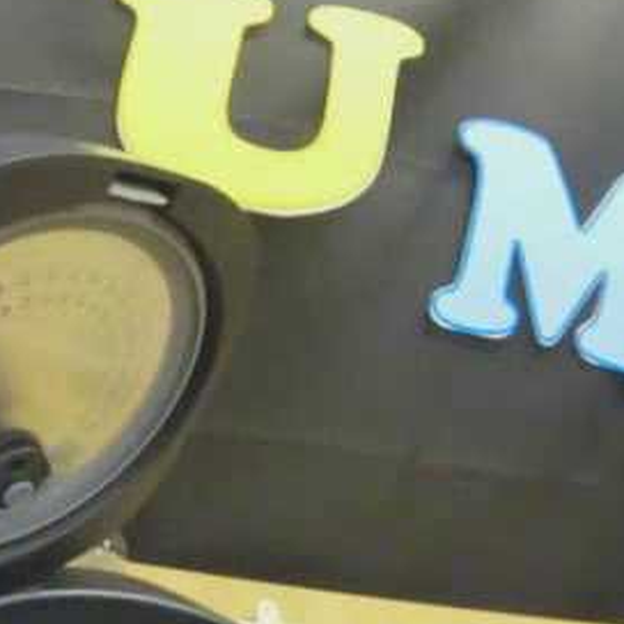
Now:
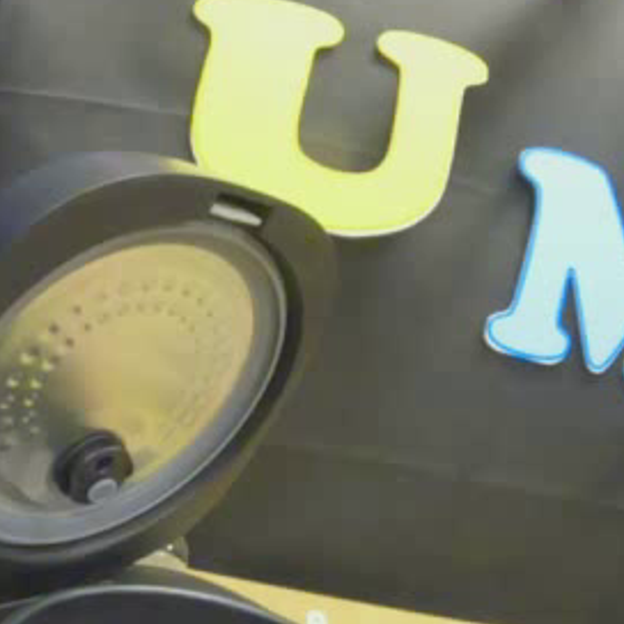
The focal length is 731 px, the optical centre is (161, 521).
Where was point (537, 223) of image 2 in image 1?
[480, 196]
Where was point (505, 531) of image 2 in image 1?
[458, 511]
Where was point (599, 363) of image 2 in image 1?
[550, 336]
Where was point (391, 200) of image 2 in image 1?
[326, 177]
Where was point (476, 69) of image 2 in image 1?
[411, 42]
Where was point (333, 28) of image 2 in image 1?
[263, 6]
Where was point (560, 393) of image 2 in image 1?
[510, 367]
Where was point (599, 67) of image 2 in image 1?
[540, 38]
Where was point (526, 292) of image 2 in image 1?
[470, 266]
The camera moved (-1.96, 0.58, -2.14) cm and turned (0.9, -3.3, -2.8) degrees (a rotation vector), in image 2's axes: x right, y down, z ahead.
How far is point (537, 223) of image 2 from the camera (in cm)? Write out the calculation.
Same point in image 1: (480, 196)
Lens distortion: too large to triangulate
Depth by eye ≈ 73.9 cm
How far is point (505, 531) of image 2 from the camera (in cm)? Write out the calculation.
Same point in image 1: (458, 511)
Lens distortion: too large to triangulate
Depth by eye ≈ 89.1 cm
